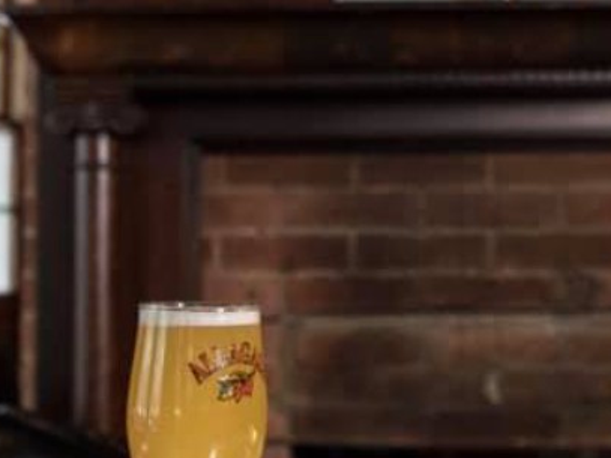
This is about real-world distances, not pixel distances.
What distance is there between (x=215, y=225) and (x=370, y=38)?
483 millimetres

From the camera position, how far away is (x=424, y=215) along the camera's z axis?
246 centimetres

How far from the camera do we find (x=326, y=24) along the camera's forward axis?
221 cm

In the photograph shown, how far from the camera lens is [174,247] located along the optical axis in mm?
2391

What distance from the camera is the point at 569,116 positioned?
2.36m

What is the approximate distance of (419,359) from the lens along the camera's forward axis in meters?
2.45

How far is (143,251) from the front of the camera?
7.79 feet

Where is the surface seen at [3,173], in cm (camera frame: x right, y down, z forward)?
(-108, -20, 467)

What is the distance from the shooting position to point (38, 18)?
2.21m

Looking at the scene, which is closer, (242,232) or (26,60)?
(242,232)

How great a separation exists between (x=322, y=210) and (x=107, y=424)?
56cm

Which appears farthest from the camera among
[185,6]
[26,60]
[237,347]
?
[26,60]

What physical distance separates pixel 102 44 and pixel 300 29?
0.34m

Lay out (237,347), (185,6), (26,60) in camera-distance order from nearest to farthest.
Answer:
(237,347) < (185,6) < (26,60)

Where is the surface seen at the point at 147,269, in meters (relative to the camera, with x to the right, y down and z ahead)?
(-0.29, 0.07, 2.37)

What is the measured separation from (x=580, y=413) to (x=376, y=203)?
21.4 inches

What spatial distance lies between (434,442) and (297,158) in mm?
588

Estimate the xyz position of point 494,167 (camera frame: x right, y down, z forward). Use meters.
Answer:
(0.35, -0.11, 2.45)

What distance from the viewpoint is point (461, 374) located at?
2.44m

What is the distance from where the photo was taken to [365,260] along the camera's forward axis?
2.46 meters

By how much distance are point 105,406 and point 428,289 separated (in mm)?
640

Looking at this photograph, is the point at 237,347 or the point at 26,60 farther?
the point at 26,60
